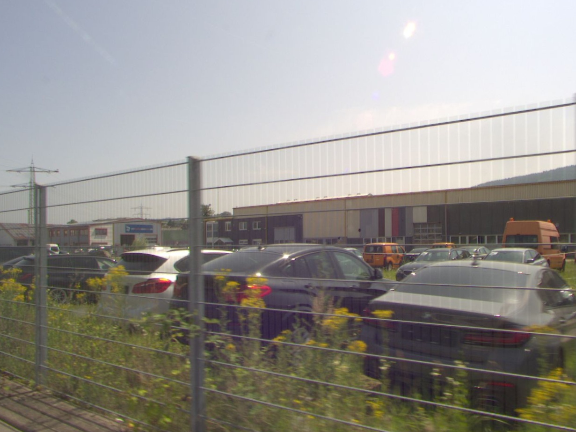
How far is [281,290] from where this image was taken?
9.67ft

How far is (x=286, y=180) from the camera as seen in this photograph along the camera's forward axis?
2910 mm

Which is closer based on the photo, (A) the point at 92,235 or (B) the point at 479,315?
(B) the point at 479,315

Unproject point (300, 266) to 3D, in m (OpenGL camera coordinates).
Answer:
(0.08, -0.30, -2.85)

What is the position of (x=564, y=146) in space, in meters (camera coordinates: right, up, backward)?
(1.24, 0.30, -2.02)

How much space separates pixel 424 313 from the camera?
406 centimetres

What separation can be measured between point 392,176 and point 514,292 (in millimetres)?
822

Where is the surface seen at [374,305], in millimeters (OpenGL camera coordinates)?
(852, -847, -4428)

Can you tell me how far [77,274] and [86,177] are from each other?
3.48ft

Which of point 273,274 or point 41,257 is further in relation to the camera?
point 41,257

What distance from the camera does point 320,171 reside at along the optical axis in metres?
2.76

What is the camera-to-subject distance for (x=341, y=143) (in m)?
2.66

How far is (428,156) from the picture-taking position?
2335mm

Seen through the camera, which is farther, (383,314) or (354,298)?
(383,314)

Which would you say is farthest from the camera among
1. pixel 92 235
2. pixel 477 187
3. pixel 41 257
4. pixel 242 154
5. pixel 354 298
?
pixel 477 187

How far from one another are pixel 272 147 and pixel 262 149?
5.8 inches

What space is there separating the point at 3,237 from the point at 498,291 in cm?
551

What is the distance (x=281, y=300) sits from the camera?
9.52 feet

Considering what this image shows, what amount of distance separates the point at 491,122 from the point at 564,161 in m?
0.37

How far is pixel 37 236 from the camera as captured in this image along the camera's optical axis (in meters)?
4.92

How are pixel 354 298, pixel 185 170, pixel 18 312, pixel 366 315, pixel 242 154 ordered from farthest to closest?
1. pixel 18 312
2. pixel 366 315
3. pixel 185 170
4. pixel 242 154
5. pixel 354 298

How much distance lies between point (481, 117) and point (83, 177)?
3663 millimetres

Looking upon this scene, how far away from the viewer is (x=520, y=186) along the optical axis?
173 feet
